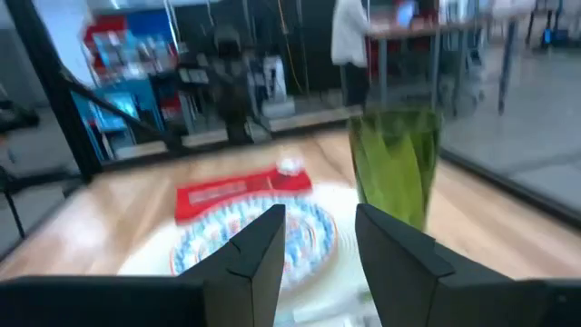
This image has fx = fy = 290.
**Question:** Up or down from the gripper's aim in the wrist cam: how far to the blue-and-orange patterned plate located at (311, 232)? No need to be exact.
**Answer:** down by 15cm

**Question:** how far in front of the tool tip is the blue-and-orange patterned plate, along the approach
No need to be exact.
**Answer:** ~22cm

